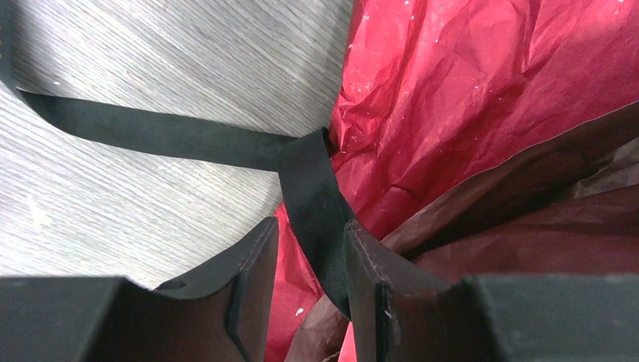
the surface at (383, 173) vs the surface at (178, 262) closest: surface at (383, 173)
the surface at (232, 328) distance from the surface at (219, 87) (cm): 15.3
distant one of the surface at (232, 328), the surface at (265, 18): surface at (265, 18)
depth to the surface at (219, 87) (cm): 18.9
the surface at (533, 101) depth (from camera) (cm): 17.7
